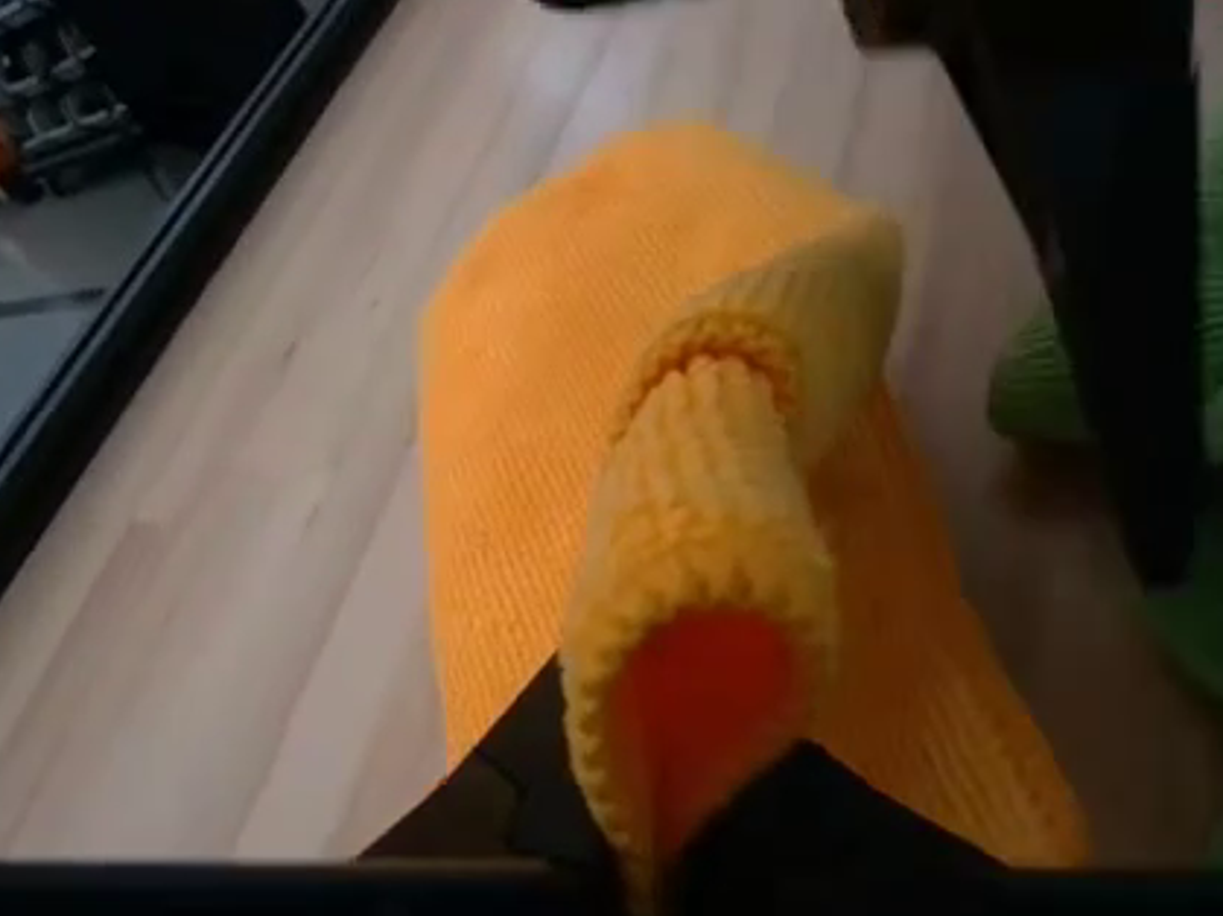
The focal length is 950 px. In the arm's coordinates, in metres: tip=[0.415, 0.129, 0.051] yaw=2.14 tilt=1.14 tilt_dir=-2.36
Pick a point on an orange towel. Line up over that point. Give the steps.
Orange towel: at (716, 546)
Spot straight below the gripper: (758, 866)
Error right in the image ~ 0.021 m (as if seen from straight overhead; perspective puts the point's pixel left of the landing spot)
Error up in the image ~ -0.018 m (as if seen from straight overhead; perspective puts the point's pixel above the landing spot)
Image right, in the arm's axes = (cos(yaw), sin(yaw)) = (cos(2.14), sin(2.14)) = (-0.539, 0.842)
Image up, in the arm's axes = (-sin(yaw), cos(yaw)) = (-0.842, -0.539)
Move = error right * image right + error up * image up = 0.021 * (-0.539, 0.842) + (-0.018) * (-0.842, -0.539) = (0.004, 0.027) m
Target = tip + move = (0.415, 0.129) + (0.004, 0.027) = (0.419, 0.156) m
Length of the move = sqrt(0.004**2 + 0.027**2) = 0.027 m
Lined up before moving (within 0.02 m)? 0.027 >= 0.02, so no
